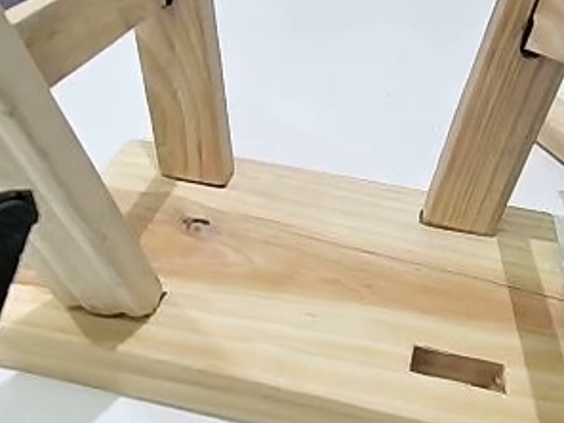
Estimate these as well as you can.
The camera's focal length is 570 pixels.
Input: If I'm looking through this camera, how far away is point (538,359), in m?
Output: 0.212m
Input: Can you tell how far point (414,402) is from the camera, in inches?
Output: 7.9in
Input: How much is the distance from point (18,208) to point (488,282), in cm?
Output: 19.9cm
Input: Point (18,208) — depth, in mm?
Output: 98mm
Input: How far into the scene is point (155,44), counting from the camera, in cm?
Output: 26.4cm
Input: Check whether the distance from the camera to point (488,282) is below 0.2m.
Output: No
